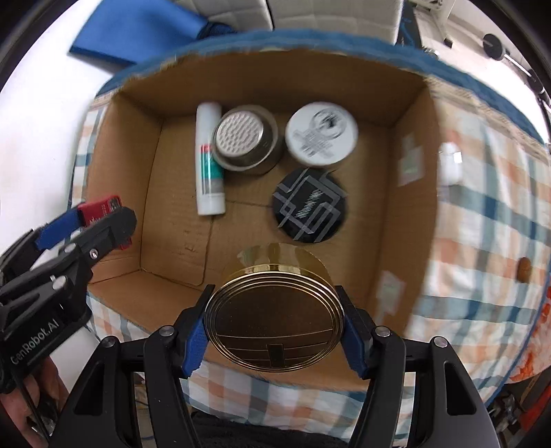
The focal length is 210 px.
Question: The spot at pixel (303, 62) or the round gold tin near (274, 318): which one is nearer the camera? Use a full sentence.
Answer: In this photo, of the spot at pixel (303, 62) and the round gold tin near (274, 318), the one closer to the camera is the round gold tin near (274, 318).

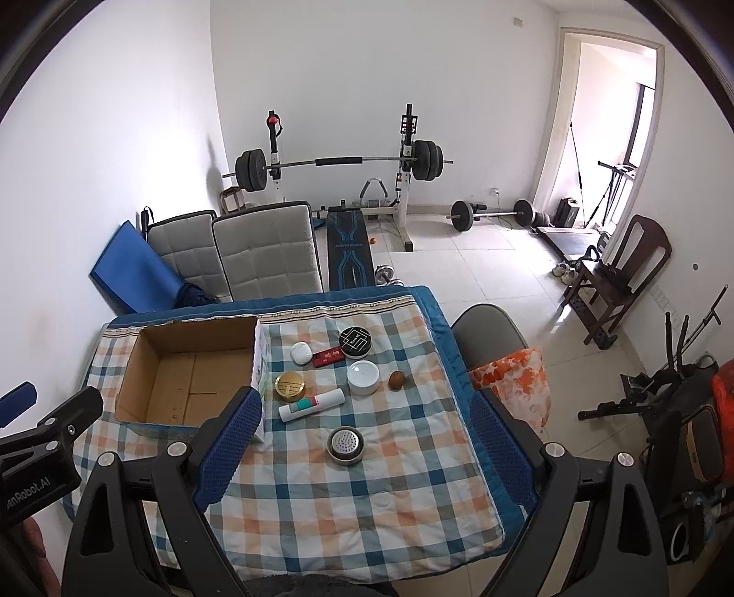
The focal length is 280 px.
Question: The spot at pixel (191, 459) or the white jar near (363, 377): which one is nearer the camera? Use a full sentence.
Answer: In this photo, of the spot at pixel (191, 459) and the white jar near (363, 377), the one closer to the camera is the spot at pixel (191, 459).

